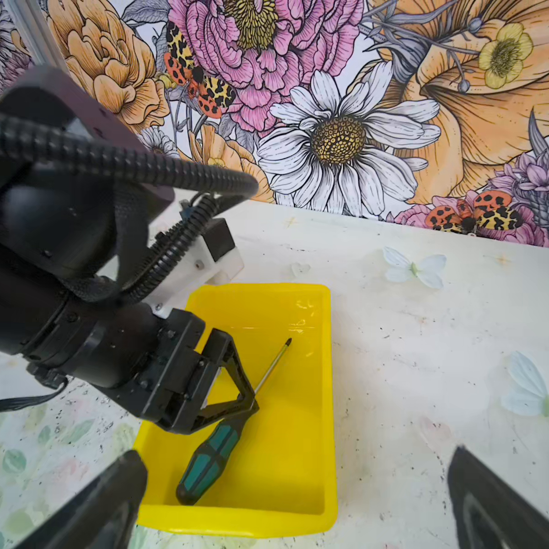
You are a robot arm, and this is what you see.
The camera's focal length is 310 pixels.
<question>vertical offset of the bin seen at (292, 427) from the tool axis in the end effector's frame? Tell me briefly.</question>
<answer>Go 20.2 centimeters down.</answer>
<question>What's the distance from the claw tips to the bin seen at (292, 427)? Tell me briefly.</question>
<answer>approx 27.3 centimeters</answer>
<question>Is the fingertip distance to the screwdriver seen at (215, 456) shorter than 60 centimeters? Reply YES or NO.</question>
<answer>YES</answer>
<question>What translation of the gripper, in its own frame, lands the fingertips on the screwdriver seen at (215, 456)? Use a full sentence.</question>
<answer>You'd move 7.4 centimeters to the left, 18.1 centimeters down and 13.6 centimeters forward.</answer>
